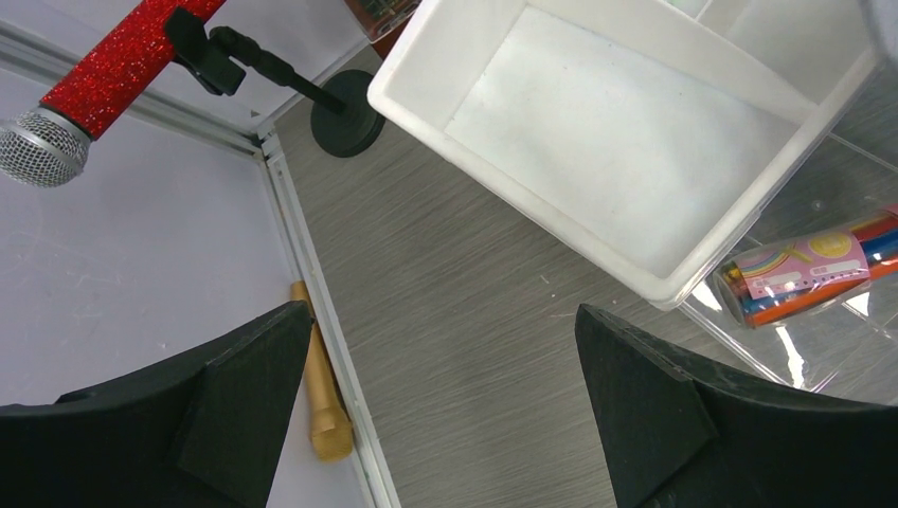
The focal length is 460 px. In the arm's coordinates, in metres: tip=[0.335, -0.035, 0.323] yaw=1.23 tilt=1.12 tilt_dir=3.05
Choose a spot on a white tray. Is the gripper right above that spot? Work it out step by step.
White tray: pixel (634, 115)
Spot straight below the gripper: (592, 330)
Gap right in the image ≈ 0.060 m
Gap up in the image ≈ 0.101 m
Image right, in the arm's axes = (cos(yaw), sin(yaw)) = (cos(1.23), sin(1.23)) = (0.334, 0.942)
Image up, in the arm's axes = (-sin(yaw), cos(yaw)) = (-0.942, 0.334)
Move = gap right × image right + gap up × image up = 0.060 × (0.334, 0.942) + 0.101 × (-0.942, 0.334) = (-0.075, 0.090) m
Goal = tip + move = (0.335, -0.035) + (-0.075, 0.090) = (0.260, 0.055) m
Distance to move = √((-0.075)² + 0.090²) = 0.117 m
Lined up (within 0.02 m)? 0.117 ≥ 0.02, so no
